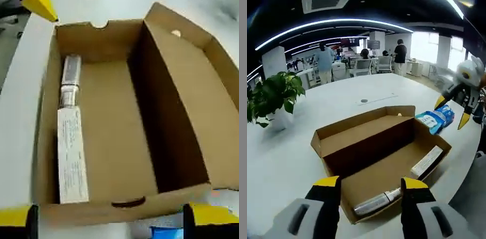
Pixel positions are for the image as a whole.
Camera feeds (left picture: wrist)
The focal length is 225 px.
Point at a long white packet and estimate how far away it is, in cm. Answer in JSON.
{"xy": [71, 153], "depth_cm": 22.7}
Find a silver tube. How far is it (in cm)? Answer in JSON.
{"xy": [69, 75], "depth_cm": 35.5}
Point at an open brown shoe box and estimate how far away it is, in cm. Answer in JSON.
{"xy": [225, 139], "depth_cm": 24.3}
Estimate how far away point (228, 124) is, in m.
0.278
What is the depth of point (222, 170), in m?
0.198
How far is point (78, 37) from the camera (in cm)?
37.1
